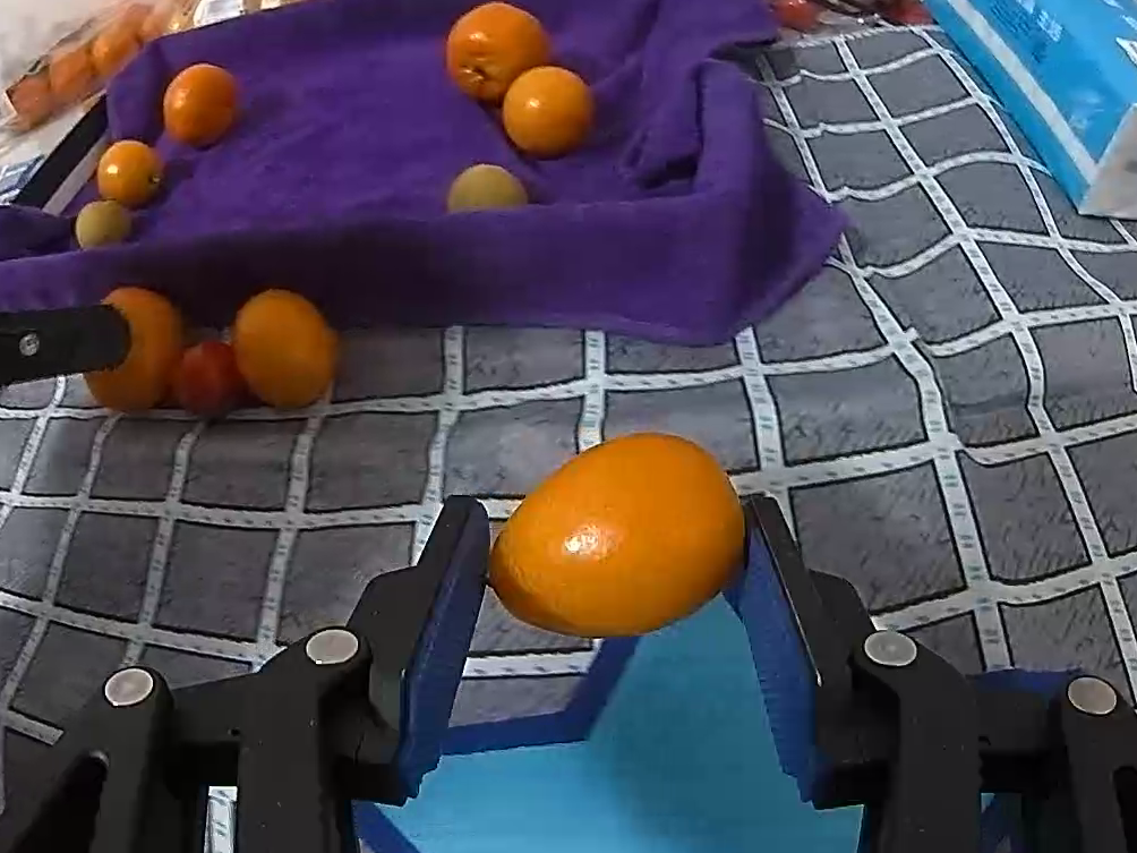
Operator: A list sorted from nearest to farthest from the camera puts the yellow fruit at x=626, y=540 before the blue tissue pack. Is that order correct or wrong?
(A) correct (B) wrong
Robot: A
Operator: Suppose an object were set at the exact midpoint of the blue tissue pack and the yellow fruit at x=626, y=540. Would it show up left of the blue tissue pack in the image?
(A) yes (B) no
Robot: A
Operator: Which of the yellow fruit at x=626, y=540 or the blue tissue pack could the wrist camera touch with a shorter straight move?
(A) the blue tissue pack (B) the yellow fruit
Robot: B
Operator: Measuring distance in pixels from the image's bottom edge, which of the yellow fruit at x=626, y=540 or the blue tissue pack is farther?
(A) the yellow fruit (B) the blue tissue pack
Robot: B
Operator: Camera's view: is rightward or leftward the way to push the blue tissue pack so it ends up touching the yellow fruit at x=626, y=540?
(A) leftward (B) rightward
Robot: A
